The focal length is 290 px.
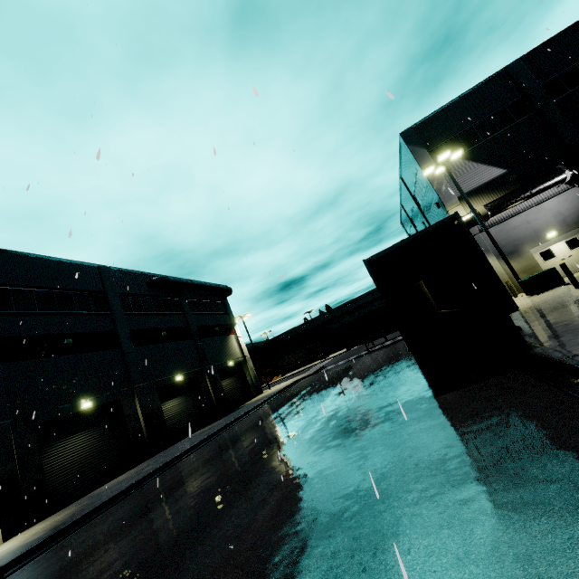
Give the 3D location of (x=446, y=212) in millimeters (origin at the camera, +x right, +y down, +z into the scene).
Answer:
(11954, -5891, 22047)

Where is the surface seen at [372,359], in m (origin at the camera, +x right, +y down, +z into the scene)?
(6.33, 5.36, 22.14)

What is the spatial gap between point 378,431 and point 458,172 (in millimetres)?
22059

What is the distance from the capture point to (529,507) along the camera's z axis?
2910mm

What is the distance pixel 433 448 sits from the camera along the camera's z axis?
193 inches

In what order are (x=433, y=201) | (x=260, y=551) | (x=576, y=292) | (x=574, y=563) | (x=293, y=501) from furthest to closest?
(x=433, y=201), (x=576, y=292), (x=293, y=501), (x=260, y=551), (x=574, y=563)

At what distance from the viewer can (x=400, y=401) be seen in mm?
8398

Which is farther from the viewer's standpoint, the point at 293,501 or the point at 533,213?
the point at 533,213

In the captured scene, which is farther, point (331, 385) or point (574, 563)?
point (331, 385)

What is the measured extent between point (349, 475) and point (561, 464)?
10.3ft

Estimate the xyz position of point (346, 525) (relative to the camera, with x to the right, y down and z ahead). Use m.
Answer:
(0.78, 3.18, 3.91)

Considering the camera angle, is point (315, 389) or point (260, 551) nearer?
point (260, 551)

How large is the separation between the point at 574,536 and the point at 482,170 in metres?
24.7

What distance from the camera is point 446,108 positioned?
2244 cm

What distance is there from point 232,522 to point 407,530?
3.64 metres

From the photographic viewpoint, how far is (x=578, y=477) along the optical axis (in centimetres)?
302

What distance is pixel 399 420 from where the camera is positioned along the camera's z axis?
22.7 feet

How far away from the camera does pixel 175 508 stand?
7.73 meters

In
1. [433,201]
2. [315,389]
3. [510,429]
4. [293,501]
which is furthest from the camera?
[433,201]

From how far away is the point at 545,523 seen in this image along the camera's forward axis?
2.67 meters

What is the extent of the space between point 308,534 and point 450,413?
12.2 feet

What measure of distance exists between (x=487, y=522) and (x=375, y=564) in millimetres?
1229

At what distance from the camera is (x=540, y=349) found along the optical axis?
21.3ft
